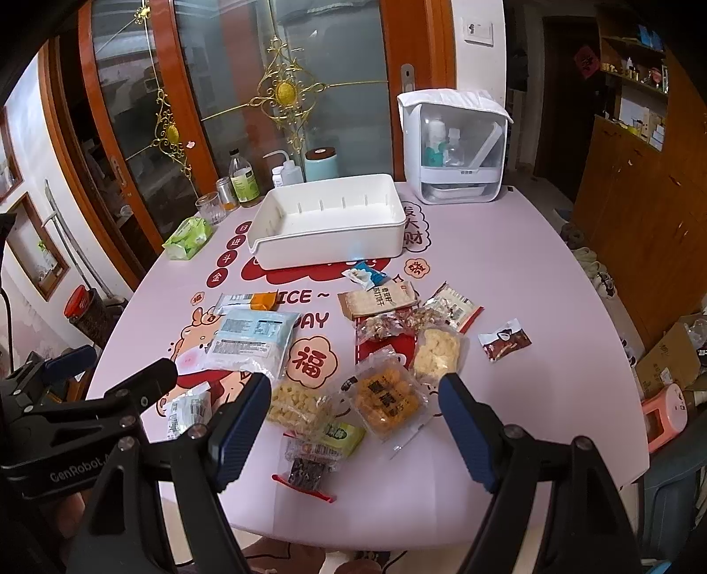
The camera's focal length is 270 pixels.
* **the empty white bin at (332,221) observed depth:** 638mm
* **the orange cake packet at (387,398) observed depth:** 307mm
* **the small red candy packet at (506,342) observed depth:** 356mm
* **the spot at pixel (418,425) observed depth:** 294mm
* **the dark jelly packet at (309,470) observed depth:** 274mm
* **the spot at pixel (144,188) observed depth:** 796mm
